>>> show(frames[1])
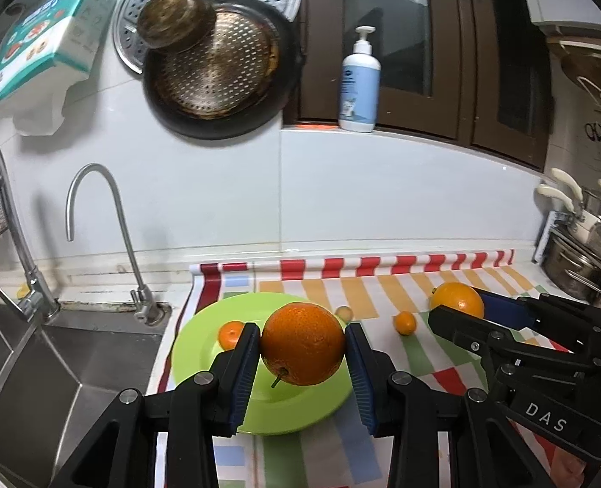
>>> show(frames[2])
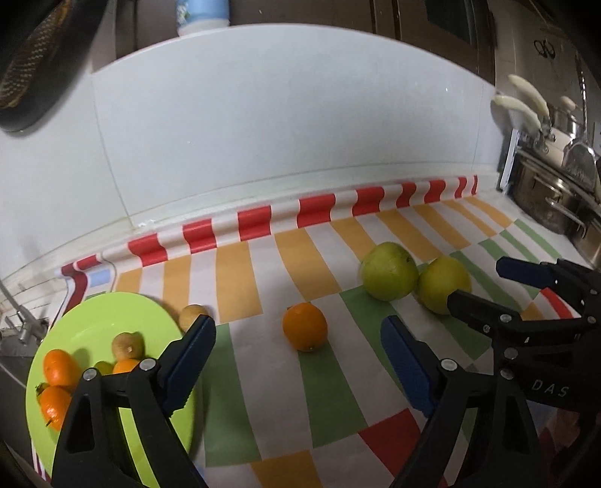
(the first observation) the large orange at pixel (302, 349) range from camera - 4 inches
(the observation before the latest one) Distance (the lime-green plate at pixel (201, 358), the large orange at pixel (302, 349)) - 9 inches
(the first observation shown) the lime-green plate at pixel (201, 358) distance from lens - 11 inches
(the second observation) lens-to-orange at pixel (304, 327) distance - 6 inches
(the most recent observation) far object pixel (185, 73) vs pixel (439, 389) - Pixel (185, 73)
